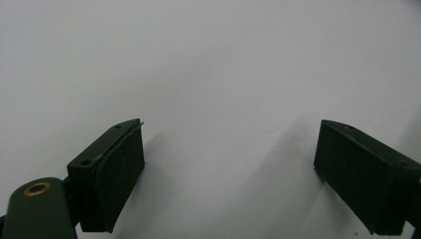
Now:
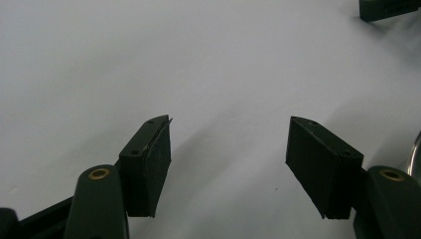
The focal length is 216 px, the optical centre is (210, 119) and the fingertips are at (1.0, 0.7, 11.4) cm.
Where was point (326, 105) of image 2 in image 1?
[400, 104]
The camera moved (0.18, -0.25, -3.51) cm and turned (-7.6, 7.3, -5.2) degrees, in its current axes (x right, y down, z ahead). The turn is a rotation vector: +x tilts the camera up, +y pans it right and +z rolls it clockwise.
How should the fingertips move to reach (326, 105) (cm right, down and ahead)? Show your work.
In image 1: (400, 104)
Lens distortion: small
Without the rotation = (400, 104) rotated by (7.6, -7.3, 5.2) degrees = (360, 92)
Parallax in x = 360 - 326 = 34 px
Pixels from centre = 360 - 210 = 150 px
Depth = (focal length * move right - pixels from centre * move ahead) / parallax = (216 * 0.18 - 150 * (-3.51)) / 34 = (38.88 - (-526.5)) / 34 = 565.38 / 34 = 16.6 cm
Right of the camera = (x - centre x) * depth / focal length = (326 - 210) * 16.6 / 216 = 8.9 cm
Down from the camera = (y - centre y) * depth / focal length = (105 - 119) * 16.6 / 216 = -1.1 cm
Offset = (right, down, depth) - fingertips = (8.9, -1.1, 16.6) - (1.0, 0.7, 11.4) = (7.9, -1.8, 5.2) cm
If I closed now, would that point be between the fingertips? no
